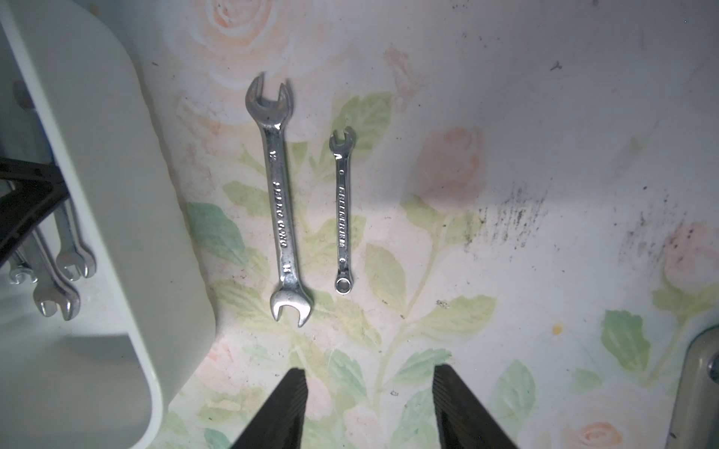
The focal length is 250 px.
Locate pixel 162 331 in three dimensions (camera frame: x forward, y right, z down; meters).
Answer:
(0.132, -0.105, 0.050)

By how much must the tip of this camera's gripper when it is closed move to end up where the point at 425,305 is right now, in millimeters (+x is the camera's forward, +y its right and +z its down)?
(81, 44, -2)

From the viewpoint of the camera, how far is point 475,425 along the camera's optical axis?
6.5 centimetres

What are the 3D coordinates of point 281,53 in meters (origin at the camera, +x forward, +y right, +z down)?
(0.148, -0.047, -0.097)

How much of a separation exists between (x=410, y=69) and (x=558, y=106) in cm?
8.7

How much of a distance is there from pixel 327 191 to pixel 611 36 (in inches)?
6.89

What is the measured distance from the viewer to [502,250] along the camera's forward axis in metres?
0.16

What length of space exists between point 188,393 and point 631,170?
347 mm

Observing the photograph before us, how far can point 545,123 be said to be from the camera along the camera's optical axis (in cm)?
14.7

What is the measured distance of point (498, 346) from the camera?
17.9 centimetres

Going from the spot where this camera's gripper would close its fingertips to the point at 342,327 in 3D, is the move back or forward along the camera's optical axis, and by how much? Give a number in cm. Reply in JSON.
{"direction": "forward", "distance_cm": 8.9}

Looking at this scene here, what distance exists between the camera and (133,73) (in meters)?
0.15

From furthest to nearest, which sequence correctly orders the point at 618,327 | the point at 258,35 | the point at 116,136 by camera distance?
the point at 618,327 > the point at 258,35 > the point at 116,136

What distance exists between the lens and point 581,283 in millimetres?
165

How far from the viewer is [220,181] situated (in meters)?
0.17

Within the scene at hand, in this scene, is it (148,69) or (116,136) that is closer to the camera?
(116,136)

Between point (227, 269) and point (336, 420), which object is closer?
point (227, 269)

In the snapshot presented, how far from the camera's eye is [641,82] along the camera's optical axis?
0.456 feet

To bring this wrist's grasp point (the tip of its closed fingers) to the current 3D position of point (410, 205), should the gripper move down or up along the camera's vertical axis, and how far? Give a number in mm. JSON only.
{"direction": "up", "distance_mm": 66}

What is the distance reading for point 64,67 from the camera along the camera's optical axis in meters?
0.11

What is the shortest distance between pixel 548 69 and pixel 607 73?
3.2cm

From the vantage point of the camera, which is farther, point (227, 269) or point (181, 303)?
point (227, 269)

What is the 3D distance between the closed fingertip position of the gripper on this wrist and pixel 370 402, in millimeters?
125

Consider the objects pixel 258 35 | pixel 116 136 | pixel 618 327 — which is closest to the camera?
pixel 116 136

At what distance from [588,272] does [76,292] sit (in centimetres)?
36.4

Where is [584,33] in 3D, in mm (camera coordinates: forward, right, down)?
(136, 120, -100)
